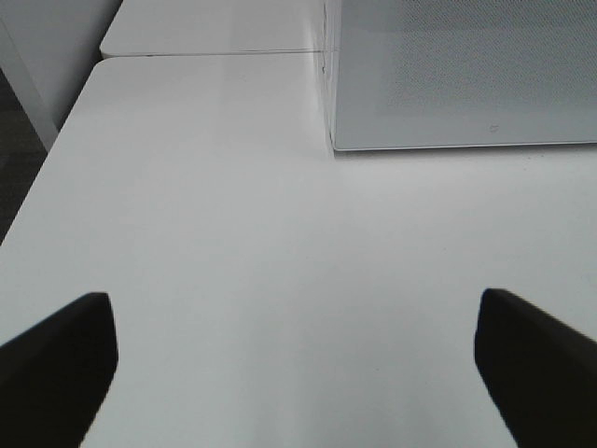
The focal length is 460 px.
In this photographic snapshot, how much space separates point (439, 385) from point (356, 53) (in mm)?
257

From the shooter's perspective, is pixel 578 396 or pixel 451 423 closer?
pixel 578 396

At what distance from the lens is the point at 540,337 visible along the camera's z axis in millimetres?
94

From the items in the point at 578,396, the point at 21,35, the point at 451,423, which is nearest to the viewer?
the point at 578,396

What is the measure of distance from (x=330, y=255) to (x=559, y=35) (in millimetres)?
252

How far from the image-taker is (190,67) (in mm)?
597

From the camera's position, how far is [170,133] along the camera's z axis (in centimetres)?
51.1

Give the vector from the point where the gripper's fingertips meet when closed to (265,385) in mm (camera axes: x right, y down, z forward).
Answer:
(-22, 94, 198)

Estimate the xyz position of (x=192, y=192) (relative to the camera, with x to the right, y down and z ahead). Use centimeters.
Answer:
(-10.2, -1.1, 44.9)

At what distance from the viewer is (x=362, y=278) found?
1.228 ft

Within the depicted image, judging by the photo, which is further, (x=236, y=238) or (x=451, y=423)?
(x=236, y=238)

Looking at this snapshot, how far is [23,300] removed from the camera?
37.4 cm

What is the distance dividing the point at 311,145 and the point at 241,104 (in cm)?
11.1

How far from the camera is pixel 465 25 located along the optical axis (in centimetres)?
35.2

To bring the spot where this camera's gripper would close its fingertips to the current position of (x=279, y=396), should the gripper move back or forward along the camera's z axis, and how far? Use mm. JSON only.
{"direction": "forward", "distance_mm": 193}

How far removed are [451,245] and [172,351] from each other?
237 mm

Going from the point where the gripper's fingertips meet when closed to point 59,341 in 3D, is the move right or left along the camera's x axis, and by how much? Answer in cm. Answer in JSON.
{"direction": "left", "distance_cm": 4.8}

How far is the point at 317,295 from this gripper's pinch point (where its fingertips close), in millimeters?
249

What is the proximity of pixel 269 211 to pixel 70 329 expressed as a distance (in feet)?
1.086

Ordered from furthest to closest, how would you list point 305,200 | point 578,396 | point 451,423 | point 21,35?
point 21,35 → point 305,200 → point 451,423 → point 578,396

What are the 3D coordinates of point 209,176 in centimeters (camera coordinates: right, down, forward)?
(-8.8, -2.7, 46.3)

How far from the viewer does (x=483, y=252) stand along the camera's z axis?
1.244 feet

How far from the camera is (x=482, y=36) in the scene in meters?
0.365

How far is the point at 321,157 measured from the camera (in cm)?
47.3

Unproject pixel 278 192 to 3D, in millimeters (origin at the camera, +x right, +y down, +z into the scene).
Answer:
(-18, -11, 444)

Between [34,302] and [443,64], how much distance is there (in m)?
0.382

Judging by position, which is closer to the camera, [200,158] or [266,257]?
[266,257]
